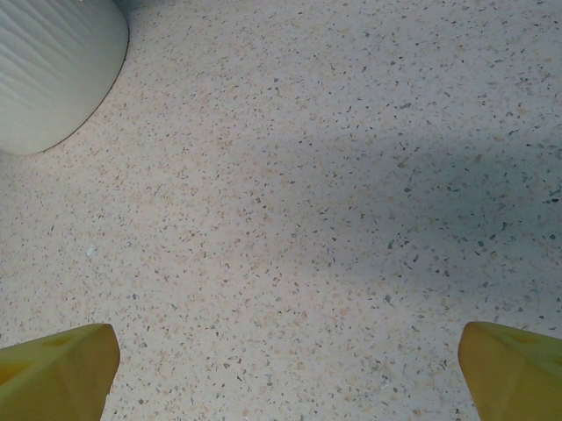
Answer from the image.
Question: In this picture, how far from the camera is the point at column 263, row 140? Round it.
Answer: Looks like 27 centimetres.

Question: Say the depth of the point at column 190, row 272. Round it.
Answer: 25 centimetres from the camera.

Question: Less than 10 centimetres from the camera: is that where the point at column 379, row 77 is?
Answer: no

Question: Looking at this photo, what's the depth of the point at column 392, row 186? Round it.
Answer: Looks like 22 centimetres.

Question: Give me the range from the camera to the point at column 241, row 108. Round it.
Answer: The point at column 241, row 108 sits about 29 centimetres away.

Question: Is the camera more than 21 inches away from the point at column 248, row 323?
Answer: no

